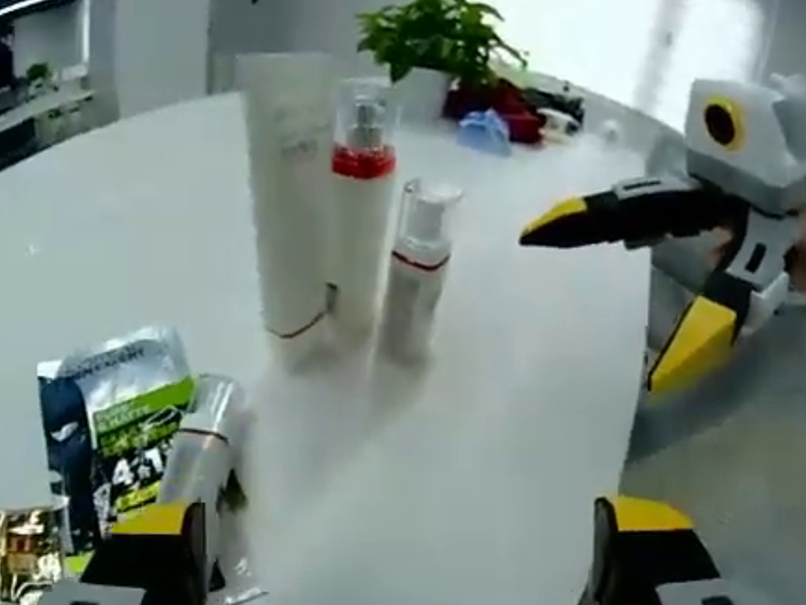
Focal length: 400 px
Query: A cursor meant for the tall white tube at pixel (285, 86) was placed on the potted plant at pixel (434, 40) by mistake. Which direction, as seen in this photo, corrects it: right or left?
Result: left
Query: If your gaze crosses the photo side to side and lands on the tall white tube later than the potted plant, which edge is it heading toward, right or left?
Result: left
Query: Zoomed in at the bottom of this image and scrolling up, which of the tall white tube or the small white bottle at pixel (421, 248) comes into view first?
Result: the small white bottle
Query: Considering only the potted plant and the small white bottle at pixel (421, 248), is the potted plant in the background or the foreground?
Result: the background
Query: If objects were handed over in order from the top of the image to the bottom, which of the tall white tube or the small white bottle at pixel (421, 248) would be handed over first?
Result: the tall white tube
